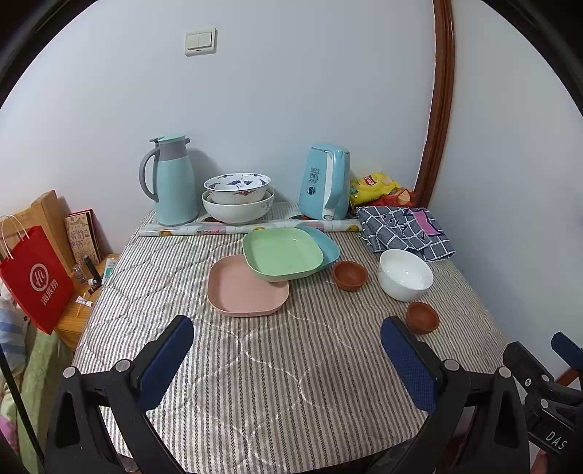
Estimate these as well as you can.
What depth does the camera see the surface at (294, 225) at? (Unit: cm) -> 56.2cm.
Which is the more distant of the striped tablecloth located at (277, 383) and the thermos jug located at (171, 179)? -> The thermos jug.
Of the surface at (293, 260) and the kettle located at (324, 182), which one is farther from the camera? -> The kettle located at (324, 182).
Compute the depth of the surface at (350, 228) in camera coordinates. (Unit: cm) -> 58.5cm.
